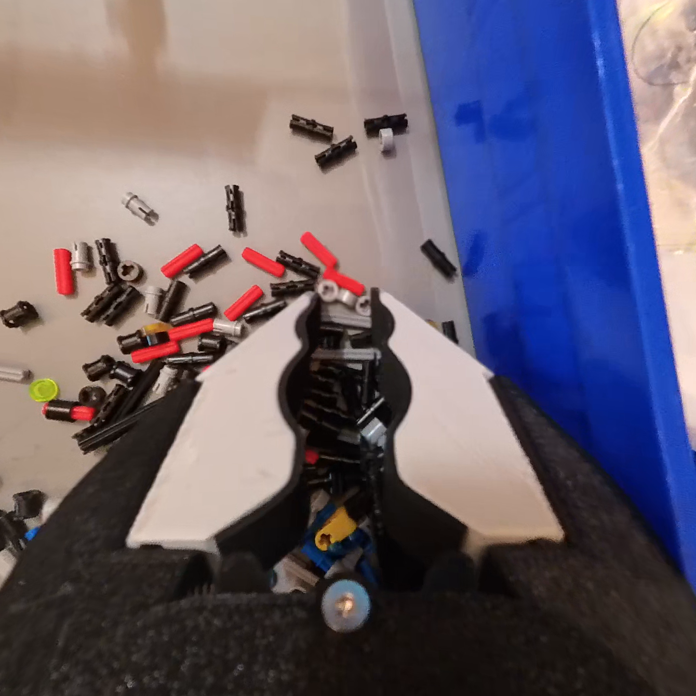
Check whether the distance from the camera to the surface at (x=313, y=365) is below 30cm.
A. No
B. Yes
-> B
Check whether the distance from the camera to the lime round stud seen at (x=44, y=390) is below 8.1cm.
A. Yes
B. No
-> B
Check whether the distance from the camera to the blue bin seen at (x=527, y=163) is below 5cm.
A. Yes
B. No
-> B
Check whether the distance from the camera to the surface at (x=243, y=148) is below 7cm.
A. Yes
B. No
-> B
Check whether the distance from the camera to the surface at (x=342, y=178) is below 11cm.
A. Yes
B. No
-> B
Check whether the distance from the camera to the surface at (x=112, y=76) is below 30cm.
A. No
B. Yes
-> B
